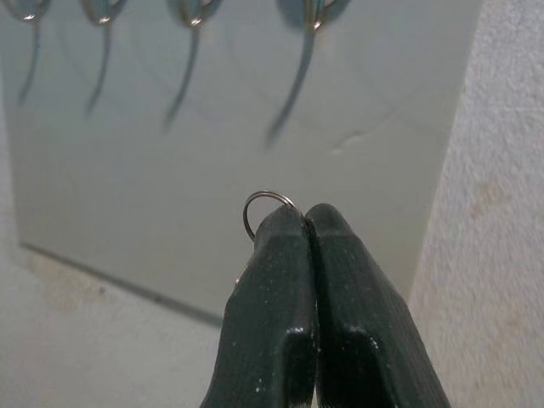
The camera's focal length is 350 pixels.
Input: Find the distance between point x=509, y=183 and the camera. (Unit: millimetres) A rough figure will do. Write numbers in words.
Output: one hundred forty-two millimetres
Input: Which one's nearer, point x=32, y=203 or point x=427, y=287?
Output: point x=427, y=287
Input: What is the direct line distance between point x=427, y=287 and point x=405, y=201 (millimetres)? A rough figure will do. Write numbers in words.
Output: forty-three millimetres
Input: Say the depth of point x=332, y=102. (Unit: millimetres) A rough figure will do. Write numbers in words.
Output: one hundred fifty-seven millimetres
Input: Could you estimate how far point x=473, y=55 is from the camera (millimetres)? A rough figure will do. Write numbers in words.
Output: one hundred thirty-five millimetres
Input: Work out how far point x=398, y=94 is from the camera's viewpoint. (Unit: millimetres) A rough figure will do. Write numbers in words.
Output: one hundred forty-six millimetres
